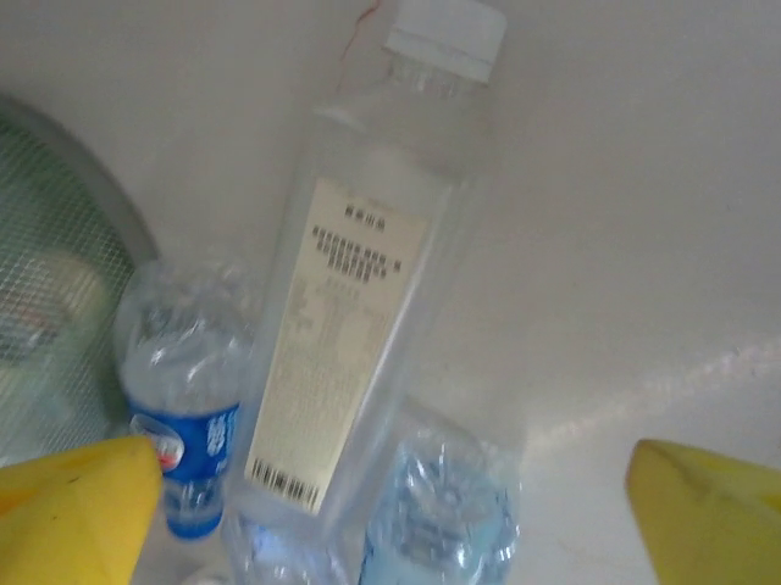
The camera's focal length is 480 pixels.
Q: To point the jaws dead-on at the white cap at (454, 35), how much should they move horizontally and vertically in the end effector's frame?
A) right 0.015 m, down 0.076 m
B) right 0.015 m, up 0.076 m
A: B) right 0.015 m, up 0.076 m
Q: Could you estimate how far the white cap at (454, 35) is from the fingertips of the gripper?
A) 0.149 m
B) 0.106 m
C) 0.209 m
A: B) 0.106 m
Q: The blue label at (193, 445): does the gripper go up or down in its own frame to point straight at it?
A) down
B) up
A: A) down
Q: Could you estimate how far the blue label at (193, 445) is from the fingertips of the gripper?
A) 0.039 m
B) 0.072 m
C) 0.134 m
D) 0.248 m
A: C) 0.134 m
